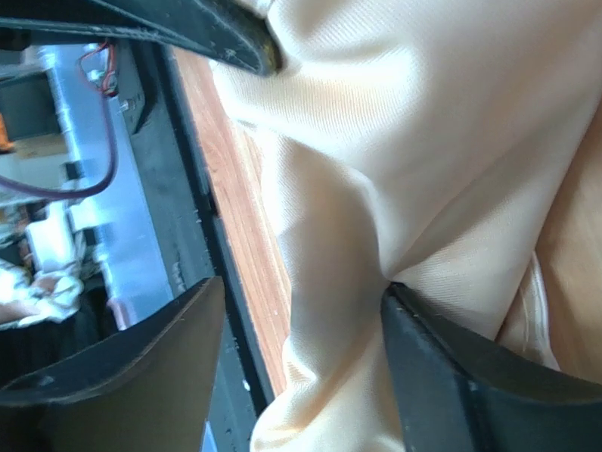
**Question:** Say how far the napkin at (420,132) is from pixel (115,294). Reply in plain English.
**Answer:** Best guess: 78.1 cm.

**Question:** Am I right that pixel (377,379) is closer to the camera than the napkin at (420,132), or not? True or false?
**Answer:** False.

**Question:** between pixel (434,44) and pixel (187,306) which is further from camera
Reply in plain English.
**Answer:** The farther one is pixel (187,306).

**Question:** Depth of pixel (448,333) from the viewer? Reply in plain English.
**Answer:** About 9.7 cm from the camera.

